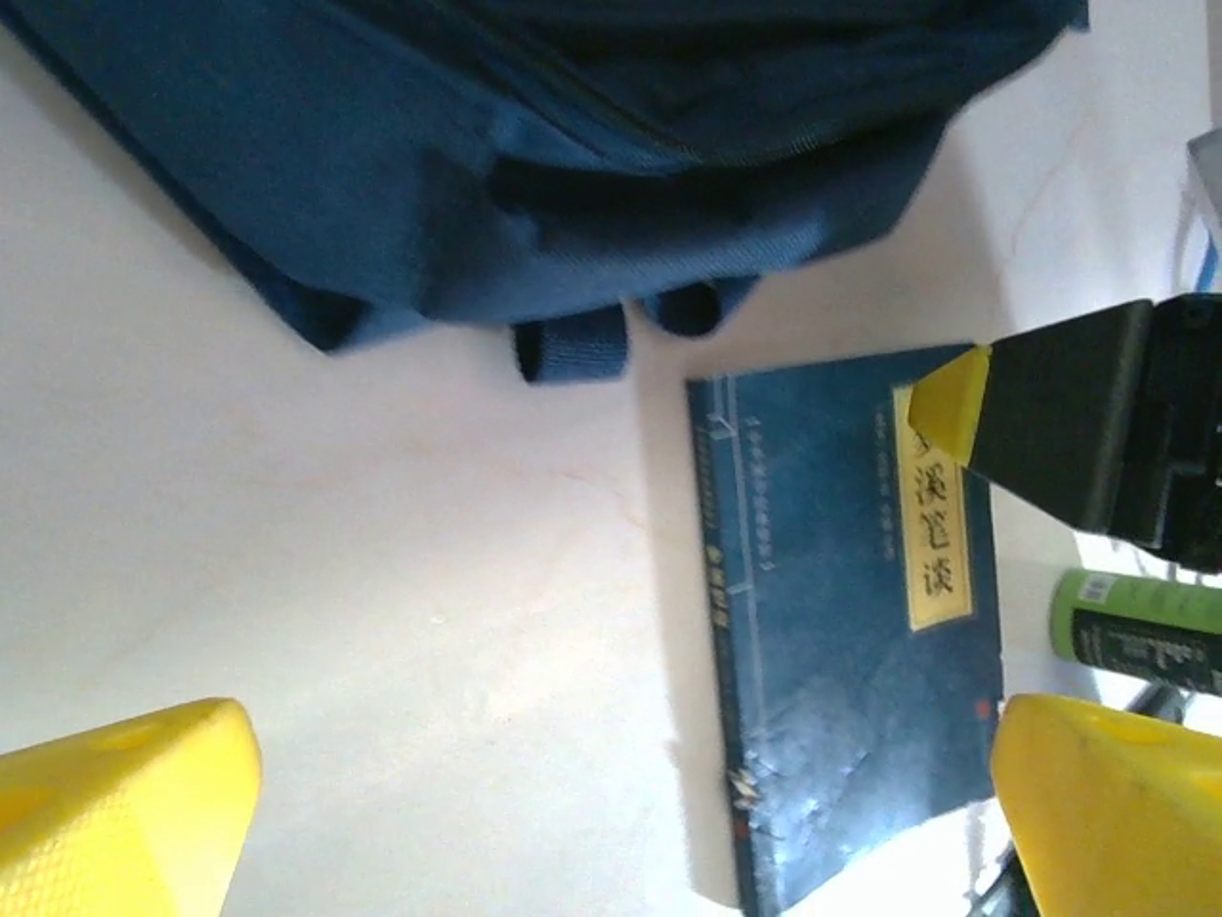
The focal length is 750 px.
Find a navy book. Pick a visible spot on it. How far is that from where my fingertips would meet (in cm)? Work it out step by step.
Where the fingertips would meet: at (626, 733), depth ≈ 9.3 cm
Navy book: at (850, 564), depth ≈ 26.5 cm
Forward = object depth − fingertip depth = 26.5 − 9.3 = 17.2 cm
Right of the fingertips ≈ 8.2 cm
Down from the fingertips ≈ 0.4 cm
Distance = √(forward² + right² + down²) = √(17.2² + 8.2² + 0.4²) = 19.1 cm
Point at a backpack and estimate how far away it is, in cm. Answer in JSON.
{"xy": [401, 163], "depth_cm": 12.2}
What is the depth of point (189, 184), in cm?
13.6
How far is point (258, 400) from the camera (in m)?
0.162
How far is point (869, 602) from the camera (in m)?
0.271
